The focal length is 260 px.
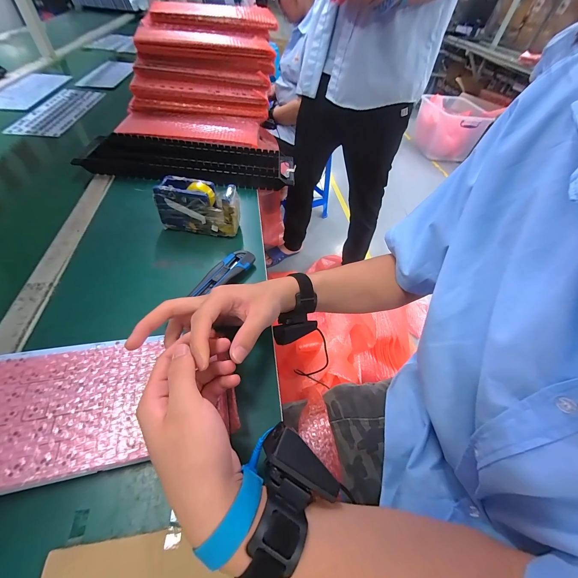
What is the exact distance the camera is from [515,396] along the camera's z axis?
0.743 ft

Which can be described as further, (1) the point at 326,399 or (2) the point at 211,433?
(1) the point at 326,399

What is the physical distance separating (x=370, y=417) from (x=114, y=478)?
13.18 inches

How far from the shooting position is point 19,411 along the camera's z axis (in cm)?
25.1

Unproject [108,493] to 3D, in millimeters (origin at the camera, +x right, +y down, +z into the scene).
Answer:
(-167, 188, 242)

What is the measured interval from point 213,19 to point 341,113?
0.438 m

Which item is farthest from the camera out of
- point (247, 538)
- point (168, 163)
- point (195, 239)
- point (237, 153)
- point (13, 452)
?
point (237, 153)

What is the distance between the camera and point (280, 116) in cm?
124.3

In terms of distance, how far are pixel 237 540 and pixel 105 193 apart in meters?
0.596

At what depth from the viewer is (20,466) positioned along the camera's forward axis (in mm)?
225

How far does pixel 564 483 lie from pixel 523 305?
0.129m

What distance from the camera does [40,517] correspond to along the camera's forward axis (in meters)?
0.226

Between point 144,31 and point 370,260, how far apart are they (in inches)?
32.47

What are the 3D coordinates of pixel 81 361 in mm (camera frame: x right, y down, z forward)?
(-226, 80, 286)

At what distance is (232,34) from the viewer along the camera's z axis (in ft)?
2.408

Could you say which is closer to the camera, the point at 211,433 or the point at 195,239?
the point at 211,433

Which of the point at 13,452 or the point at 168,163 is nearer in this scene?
the point at 13,452

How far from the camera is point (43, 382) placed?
0.269 m

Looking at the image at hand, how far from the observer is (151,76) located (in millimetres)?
685

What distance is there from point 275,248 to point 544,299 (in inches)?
51.87

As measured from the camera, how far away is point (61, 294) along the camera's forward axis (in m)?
0.369

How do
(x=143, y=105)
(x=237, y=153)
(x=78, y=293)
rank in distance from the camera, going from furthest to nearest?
(x=143, y=105) → (x=237, y=153) → (x=78, y=293)

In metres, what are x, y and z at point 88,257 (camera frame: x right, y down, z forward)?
(-0.320, -0.049, 0.418)
